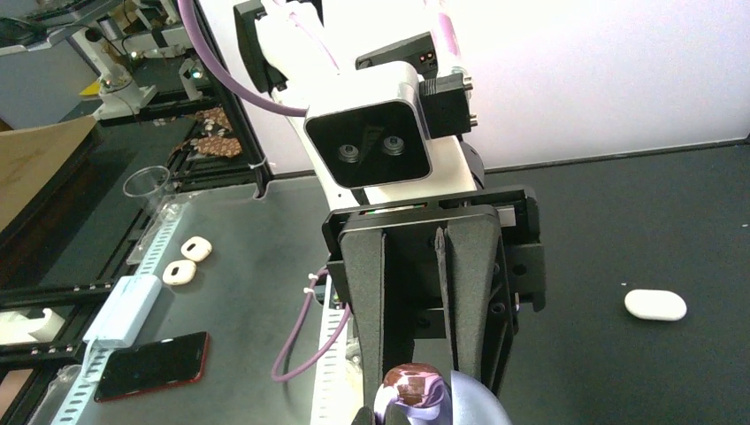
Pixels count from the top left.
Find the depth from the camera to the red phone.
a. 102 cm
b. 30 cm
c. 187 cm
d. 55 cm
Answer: d
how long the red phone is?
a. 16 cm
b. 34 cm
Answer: a
